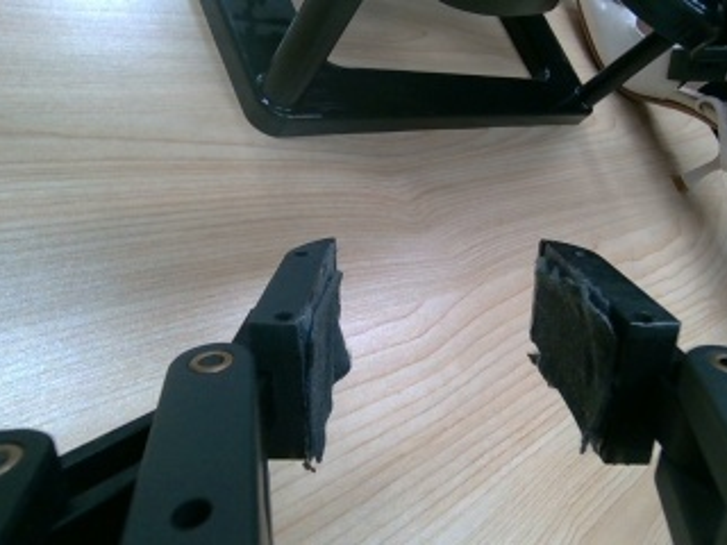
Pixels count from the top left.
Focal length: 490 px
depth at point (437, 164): 25.4 cm
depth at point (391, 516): 17.0 cm
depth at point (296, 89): 19.1 cm
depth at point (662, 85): 39.4 cm
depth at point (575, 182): 32.1 cm
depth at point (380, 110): 23.2 cm
